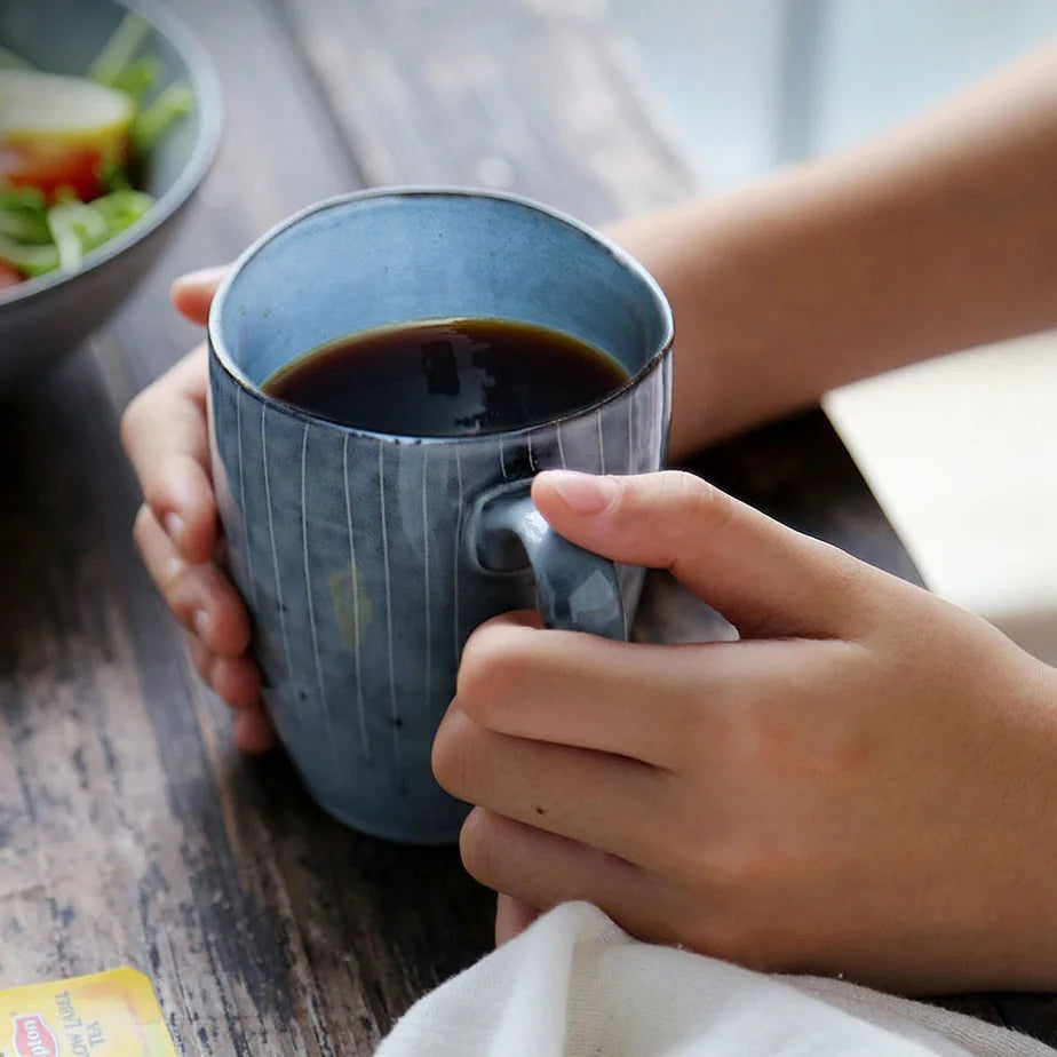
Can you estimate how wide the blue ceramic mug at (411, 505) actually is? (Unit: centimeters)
9 cm
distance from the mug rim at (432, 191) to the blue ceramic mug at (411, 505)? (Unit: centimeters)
8 cm
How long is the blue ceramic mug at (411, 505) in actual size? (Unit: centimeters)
12 cm
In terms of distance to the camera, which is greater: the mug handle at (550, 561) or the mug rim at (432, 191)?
the mug rim
